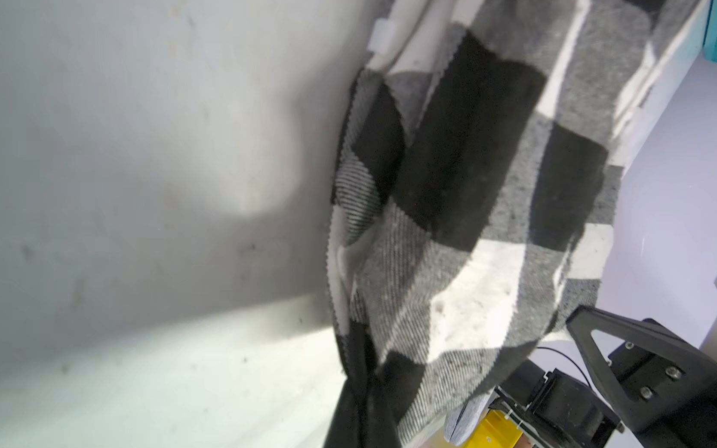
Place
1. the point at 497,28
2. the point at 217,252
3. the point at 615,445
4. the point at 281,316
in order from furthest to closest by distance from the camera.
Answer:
1. the point at 615,445
2. the point at 281,316
3. the point at 217,252
4. the point at 497,28

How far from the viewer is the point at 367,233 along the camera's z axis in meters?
0.090

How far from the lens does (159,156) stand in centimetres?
6.4

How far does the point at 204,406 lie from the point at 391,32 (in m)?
0.131

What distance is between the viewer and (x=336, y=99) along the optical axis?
0.083 meters

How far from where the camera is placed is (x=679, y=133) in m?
0.517

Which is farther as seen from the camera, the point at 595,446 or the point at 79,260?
the point at 595,446

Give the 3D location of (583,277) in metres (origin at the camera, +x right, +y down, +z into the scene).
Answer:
(0.163, 0.036, 0.204)

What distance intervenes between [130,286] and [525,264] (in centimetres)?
11.5

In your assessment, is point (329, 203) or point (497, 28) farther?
point (329, 203)

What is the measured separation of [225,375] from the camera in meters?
0.107

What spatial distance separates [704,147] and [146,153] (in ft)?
2.635

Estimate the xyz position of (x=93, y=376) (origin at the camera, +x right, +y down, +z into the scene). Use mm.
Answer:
(-70, 38, 77)

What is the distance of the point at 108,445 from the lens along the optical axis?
89 mm

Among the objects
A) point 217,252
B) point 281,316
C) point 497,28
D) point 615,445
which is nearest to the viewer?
point 497,28

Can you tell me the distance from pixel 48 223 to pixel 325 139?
6.3 cm

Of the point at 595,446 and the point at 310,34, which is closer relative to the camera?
the point at 310,34

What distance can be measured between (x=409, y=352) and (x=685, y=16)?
0.129 meters

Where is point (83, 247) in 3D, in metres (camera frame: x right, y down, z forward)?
(-0.059, 0.005, 0.063)

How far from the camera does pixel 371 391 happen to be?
0.272ft

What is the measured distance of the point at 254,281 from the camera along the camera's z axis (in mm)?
97

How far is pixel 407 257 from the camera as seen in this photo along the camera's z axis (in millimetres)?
80
